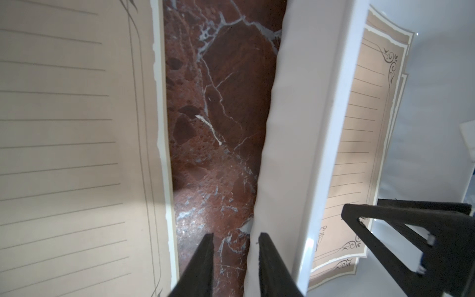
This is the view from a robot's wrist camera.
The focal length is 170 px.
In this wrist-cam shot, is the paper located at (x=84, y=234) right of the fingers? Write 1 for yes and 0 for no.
0
